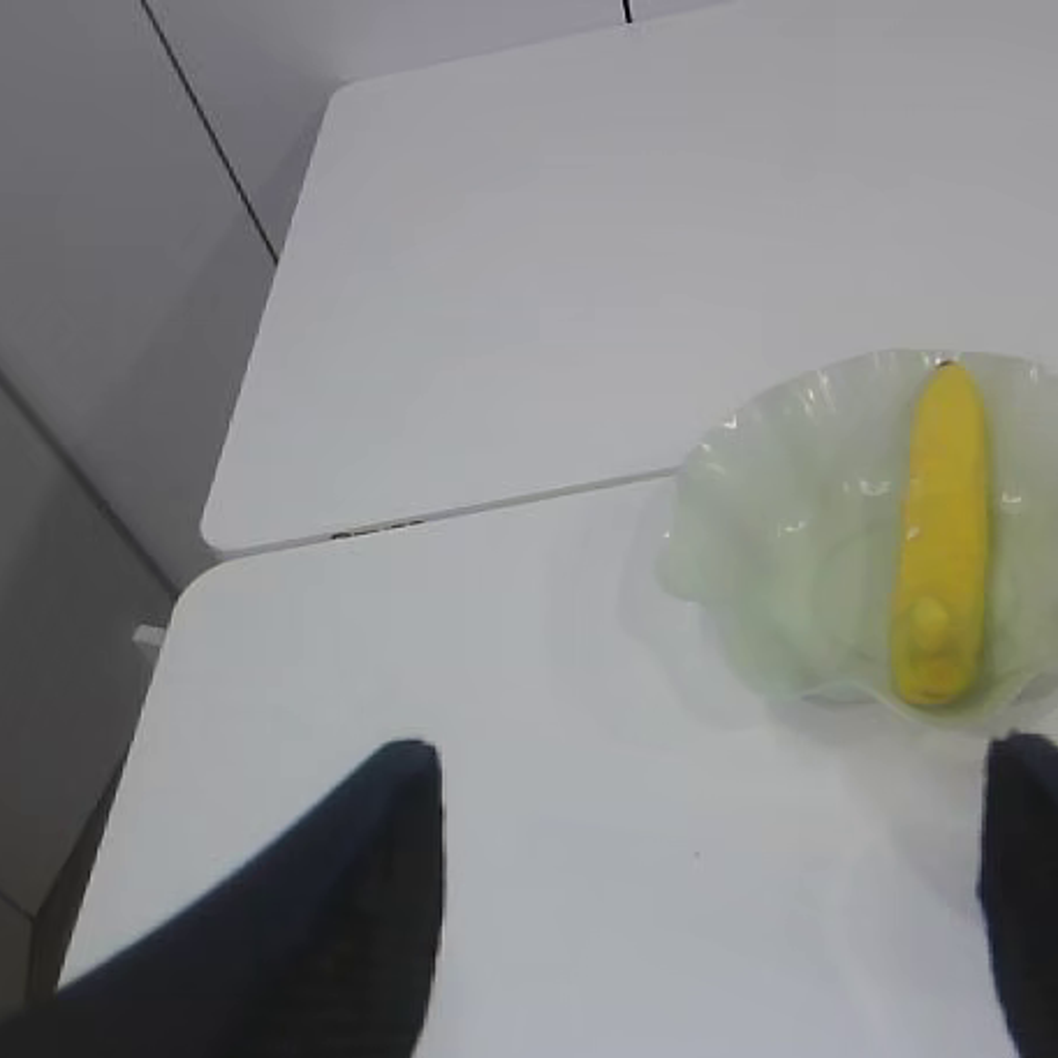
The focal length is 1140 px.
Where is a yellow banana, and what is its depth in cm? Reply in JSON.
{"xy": [936, 623], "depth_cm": 39.2}
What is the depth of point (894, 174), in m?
0.77
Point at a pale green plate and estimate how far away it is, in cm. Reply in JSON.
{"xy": [783, 545], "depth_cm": 53.9}
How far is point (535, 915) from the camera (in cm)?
43.9
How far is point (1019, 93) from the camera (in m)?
0.81
